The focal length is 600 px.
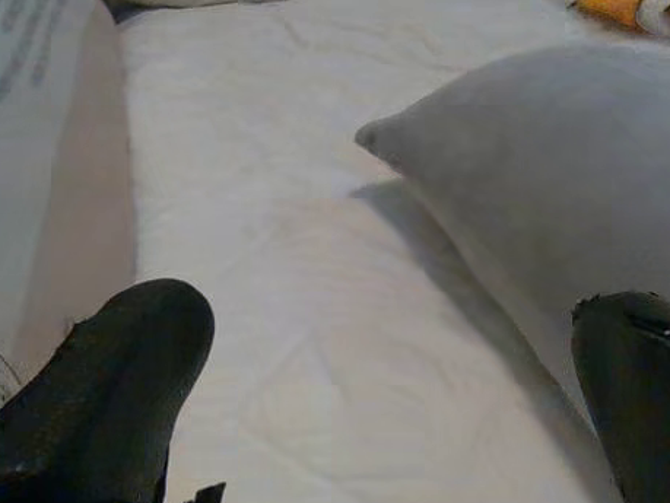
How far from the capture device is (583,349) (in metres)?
0.097

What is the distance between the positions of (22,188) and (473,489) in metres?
0.311

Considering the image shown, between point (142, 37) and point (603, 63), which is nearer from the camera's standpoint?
point (603, 63)

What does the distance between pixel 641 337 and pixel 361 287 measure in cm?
33.6

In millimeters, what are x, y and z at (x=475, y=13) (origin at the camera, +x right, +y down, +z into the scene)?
(203, -343, 874)

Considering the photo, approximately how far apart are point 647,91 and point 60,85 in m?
0.452

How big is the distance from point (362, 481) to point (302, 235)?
0.214 metres

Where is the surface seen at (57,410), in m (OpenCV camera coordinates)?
(-0.030, 0.017, 0.064)

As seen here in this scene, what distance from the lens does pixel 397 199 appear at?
50.1cm

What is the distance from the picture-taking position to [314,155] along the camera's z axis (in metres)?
0.567

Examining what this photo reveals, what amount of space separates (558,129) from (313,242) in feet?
0.657

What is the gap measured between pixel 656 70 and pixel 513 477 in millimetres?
240

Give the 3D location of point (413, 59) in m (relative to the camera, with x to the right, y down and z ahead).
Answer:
(0.099, -0.241, 0.760)

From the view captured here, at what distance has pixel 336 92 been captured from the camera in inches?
26.92

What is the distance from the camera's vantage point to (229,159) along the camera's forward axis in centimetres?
56.4

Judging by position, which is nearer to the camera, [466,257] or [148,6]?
[466,257]

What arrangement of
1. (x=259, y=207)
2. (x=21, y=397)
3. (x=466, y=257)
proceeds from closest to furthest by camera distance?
(x=21, y=397) < (x=466, y=257) < (x=259, y=207)

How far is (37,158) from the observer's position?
15.96 inches

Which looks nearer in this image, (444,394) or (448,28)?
(444,394)

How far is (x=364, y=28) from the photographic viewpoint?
0.844 metres

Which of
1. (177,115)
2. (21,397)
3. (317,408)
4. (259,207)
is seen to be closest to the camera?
(21,397)

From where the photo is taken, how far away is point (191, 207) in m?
0.501

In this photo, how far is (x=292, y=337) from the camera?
379 millimetres
